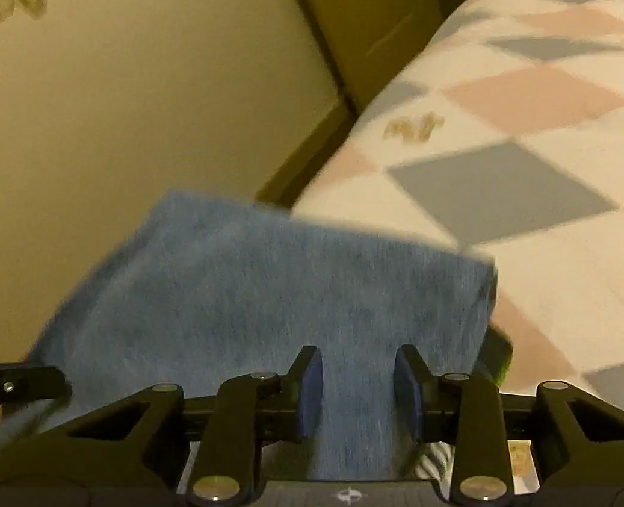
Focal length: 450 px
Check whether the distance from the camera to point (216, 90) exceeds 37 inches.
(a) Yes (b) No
(a) Yes
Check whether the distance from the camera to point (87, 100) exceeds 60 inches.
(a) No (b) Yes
(a) No
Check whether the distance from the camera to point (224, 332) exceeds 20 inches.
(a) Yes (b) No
(b) No
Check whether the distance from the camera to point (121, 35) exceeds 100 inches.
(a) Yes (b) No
(b) No
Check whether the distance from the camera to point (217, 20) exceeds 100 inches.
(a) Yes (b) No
(b) No
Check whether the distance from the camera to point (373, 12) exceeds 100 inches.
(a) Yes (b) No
(b) No
